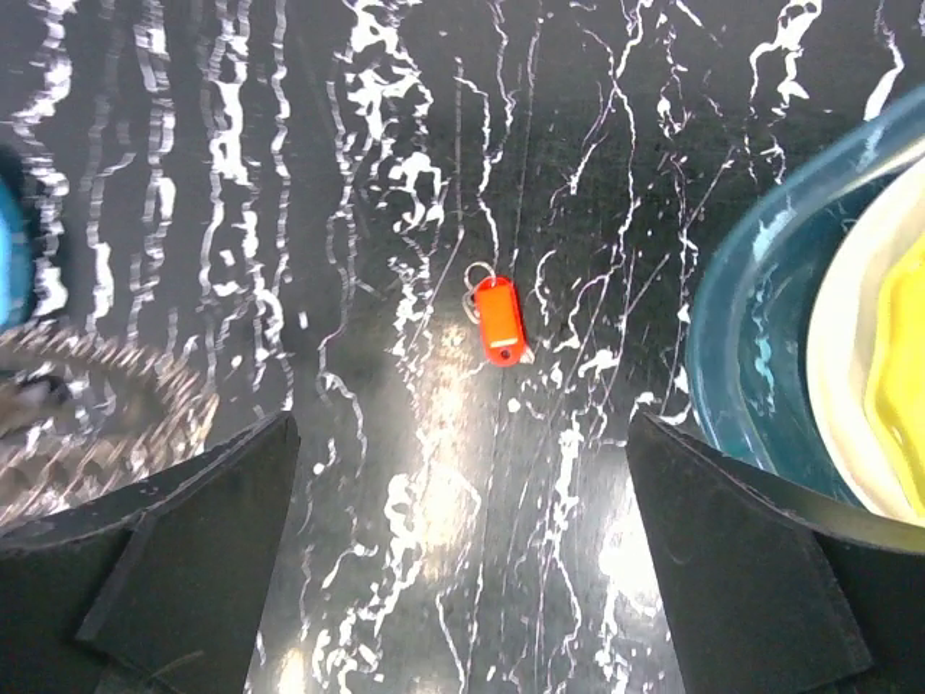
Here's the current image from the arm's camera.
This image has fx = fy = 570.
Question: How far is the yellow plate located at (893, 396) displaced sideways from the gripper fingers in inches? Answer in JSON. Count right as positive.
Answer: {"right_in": 7.3}

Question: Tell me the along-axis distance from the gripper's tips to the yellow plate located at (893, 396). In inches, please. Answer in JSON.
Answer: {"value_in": 2.3}

